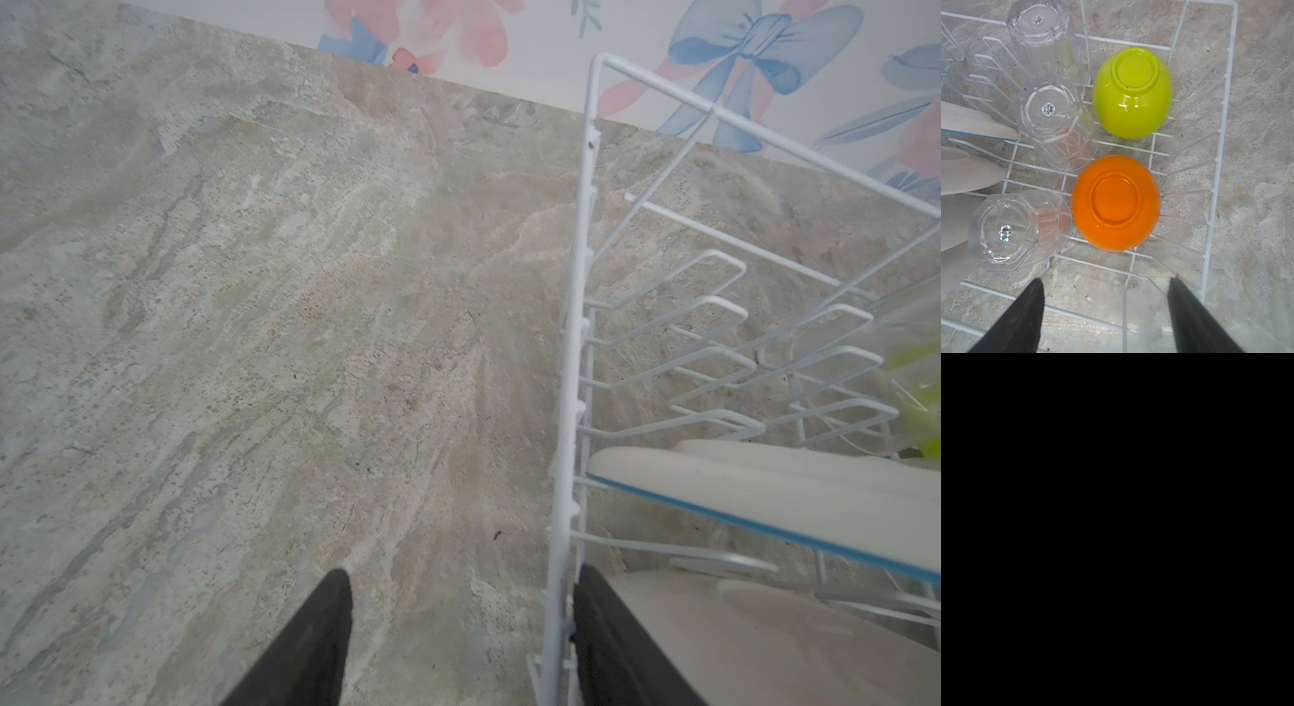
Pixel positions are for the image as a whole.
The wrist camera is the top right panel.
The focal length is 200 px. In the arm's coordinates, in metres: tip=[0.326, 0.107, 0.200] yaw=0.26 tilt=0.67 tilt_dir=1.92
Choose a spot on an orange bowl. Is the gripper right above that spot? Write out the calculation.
Orange bowl: at (1115, 201)
Spot straight below the gripper: (1111, 250)
Gap right in the picture ≈ 0.004 m
Gap up in the picture ≈ 0.047 m
Picture right, in the arm's axes = (cos(yaw), sin(yaw)) = (cos(0.26), sin(0.26)) = (0.966, 0.257)
Picture up, in the arm's axes = (-sin(yaw), cos(yaw)) = (-0.257, 0.966)
Move = gap right × picture right + gap up × picture up = 0.004 × (0.966, 0.257) + 0.047 × (-0.257, 0.966) = (-0.008, 0.046) m
Target = tip + move = (0.326, 0.107) + (-0.008, 0.046) = (0.318, 0.153) m
Length of the move = √((-0.008)² + 0.046²) = 0.047 m
Lined up (within 0.02 m)? 0.047 ≥ 0.02, so no
